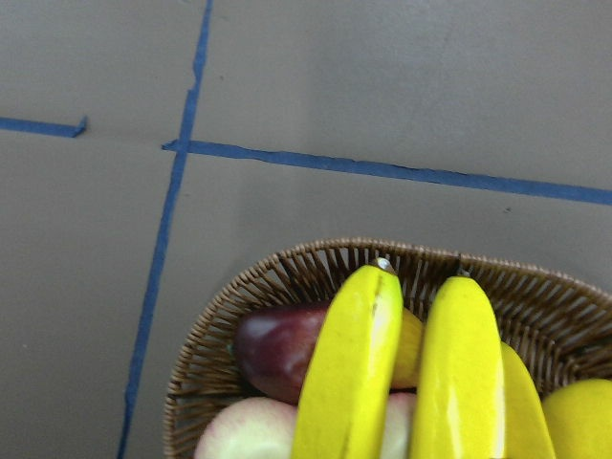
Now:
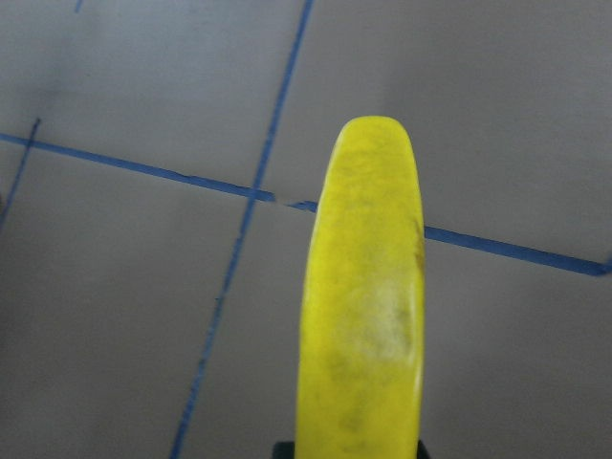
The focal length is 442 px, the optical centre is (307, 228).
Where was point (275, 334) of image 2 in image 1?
out of view
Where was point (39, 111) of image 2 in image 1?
out of view
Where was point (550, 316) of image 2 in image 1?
[39, 176]
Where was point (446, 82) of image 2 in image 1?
out of view
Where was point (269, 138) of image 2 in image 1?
out of view
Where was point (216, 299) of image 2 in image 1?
out of view
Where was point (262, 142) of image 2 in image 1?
out of view
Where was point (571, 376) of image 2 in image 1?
[53, 224]
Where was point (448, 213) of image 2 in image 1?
out of view
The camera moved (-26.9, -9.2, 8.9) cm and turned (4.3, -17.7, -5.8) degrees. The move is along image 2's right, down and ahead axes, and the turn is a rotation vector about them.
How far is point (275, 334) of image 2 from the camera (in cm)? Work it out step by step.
Same point in image 1: out of view, so can't triangulate
Estimated depth ≈ 40.7 cm
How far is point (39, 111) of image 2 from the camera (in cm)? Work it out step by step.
Same point in image 1: out of view, so can't triangulate
Estimated depth ≈ 64.1 cm
